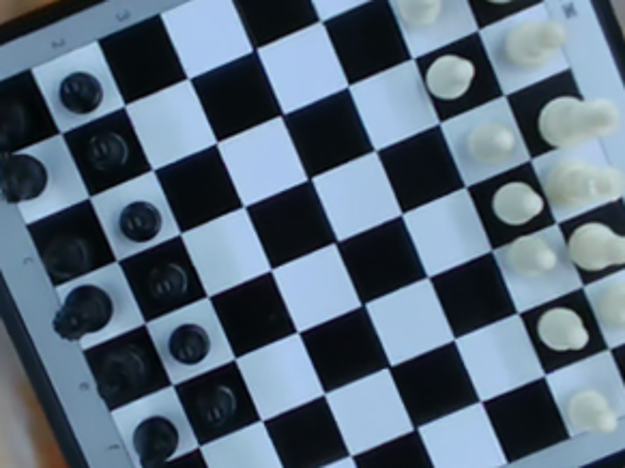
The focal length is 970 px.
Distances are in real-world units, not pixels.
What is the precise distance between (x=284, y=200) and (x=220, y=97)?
3.9cm

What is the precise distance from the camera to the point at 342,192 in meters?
0.313

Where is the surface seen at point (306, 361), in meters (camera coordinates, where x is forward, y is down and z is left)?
(0.315, 0.042, 0.002)

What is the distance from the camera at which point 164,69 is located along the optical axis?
305 millimetres

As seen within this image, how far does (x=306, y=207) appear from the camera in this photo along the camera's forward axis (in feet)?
1.024

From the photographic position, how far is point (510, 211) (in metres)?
0.312

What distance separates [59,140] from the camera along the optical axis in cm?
30.4

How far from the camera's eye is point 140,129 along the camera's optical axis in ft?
1.004

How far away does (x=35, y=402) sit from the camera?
12.79 inches

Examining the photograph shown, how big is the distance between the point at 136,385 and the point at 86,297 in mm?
32

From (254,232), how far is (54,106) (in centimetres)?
7.5

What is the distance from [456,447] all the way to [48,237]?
0.149 meters

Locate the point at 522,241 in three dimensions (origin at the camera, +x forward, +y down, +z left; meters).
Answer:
(0.313, 0.002, -0.067)

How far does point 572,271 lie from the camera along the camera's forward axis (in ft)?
1.043

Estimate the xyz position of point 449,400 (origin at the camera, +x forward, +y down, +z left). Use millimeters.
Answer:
(319, 54, -45)

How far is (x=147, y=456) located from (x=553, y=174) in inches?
6.19

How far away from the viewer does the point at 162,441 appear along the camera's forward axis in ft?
1.008

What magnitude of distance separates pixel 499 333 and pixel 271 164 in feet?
0.303
